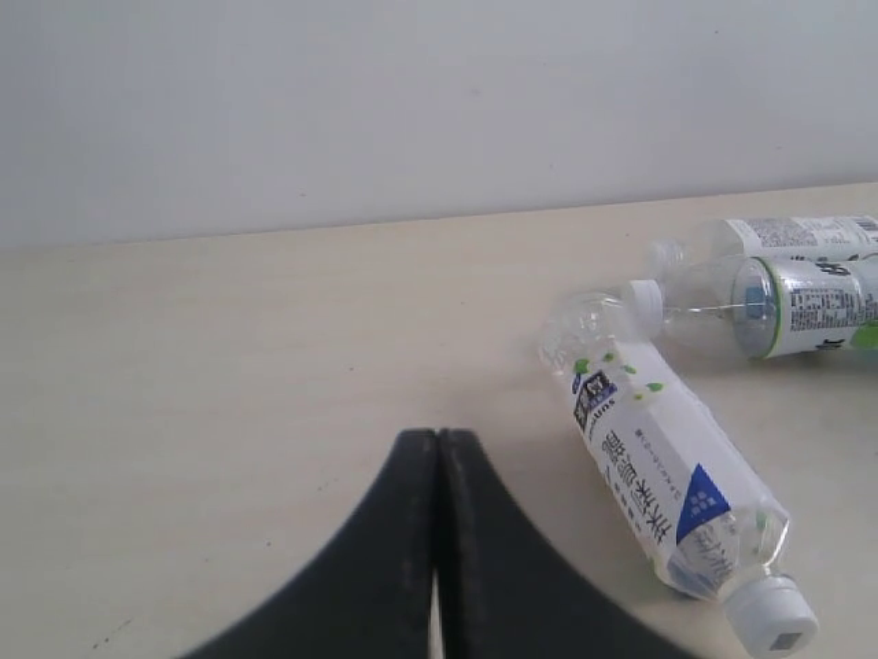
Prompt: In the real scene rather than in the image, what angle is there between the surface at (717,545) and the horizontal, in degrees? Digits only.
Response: 65

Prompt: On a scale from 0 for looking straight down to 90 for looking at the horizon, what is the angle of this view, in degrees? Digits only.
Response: 57

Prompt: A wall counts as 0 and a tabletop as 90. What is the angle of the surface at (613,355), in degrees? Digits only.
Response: 66

